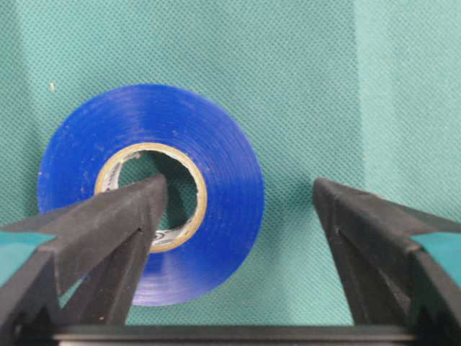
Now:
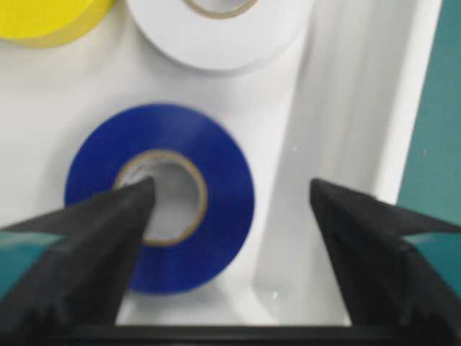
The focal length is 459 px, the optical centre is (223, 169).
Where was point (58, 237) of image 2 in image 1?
on the gripper
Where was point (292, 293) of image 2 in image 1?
out of view
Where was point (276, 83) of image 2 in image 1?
out of view
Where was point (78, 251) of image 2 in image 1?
on the gripper
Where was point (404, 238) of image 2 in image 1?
on the gripper
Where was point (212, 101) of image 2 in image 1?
out of view
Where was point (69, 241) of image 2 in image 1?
on the gripper
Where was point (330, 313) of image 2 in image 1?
out of view
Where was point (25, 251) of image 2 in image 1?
on the gripper
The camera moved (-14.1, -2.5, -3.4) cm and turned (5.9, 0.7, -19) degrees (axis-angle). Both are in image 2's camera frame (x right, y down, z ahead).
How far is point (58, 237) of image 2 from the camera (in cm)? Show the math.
Same point in image 1: it moves with the camera, so can't triangulate
Estimated depth ≈ 10.1 cm
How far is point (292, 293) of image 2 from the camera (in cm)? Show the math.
Same point in image 1: out of view, so can't triangulate
Estimated depth ≈ 20.0 cm
